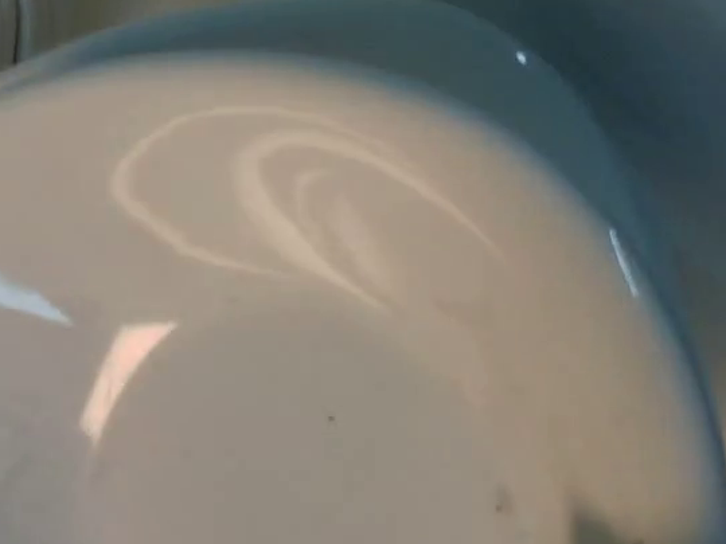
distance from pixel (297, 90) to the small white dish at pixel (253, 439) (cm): 4.9
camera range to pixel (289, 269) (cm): 16.2
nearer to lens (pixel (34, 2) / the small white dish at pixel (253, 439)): small white dish at pixel (253, 439)
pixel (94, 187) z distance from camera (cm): 16.3
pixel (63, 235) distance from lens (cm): 16.7
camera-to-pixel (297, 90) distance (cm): 14.8
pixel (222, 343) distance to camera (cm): 16.7
